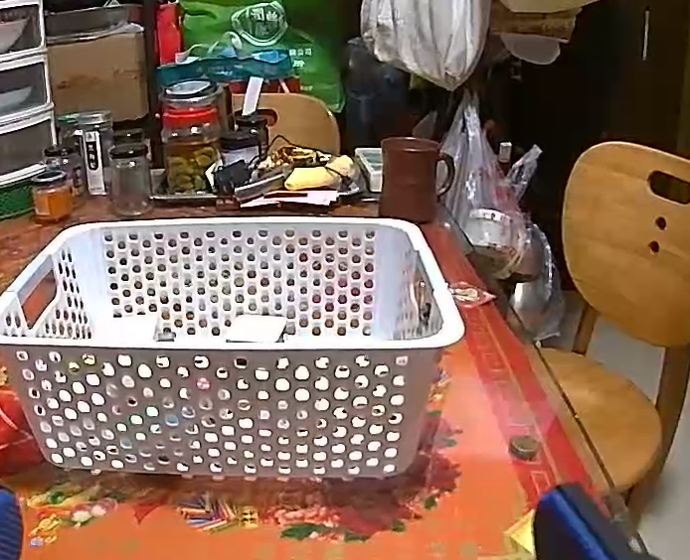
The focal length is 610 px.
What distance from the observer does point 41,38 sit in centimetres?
90.4

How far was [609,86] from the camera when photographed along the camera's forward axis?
1255 millimetres

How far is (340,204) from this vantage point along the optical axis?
3.201 feet

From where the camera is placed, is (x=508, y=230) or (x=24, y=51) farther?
(x=508, y=230)

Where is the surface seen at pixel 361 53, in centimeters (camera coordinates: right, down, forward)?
(5.0, -57.5, 147.7)

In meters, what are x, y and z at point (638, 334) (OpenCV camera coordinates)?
(0.582, 0.099, 1.104)

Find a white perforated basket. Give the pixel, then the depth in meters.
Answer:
(221,358), 0.347 meters

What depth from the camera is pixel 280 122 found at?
1406 mm

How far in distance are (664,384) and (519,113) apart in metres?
0.655

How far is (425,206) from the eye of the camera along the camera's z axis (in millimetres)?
904

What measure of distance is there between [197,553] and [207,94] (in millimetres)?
785

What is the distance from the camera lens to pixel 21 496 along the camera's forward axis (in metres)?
0.380

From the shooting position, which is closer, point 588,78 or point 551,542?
point 551,542

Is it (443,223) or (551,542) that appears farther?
(443,223)

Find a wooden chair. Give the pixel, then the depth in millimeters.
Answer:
[648, 264], 1078 millimeters

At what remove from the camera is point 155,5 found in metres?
1.328

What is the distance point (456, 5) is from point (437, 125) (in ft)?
0.936

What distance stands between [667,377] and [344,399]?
3.183 feet

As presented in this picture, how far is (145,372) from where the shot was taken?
35.1cm
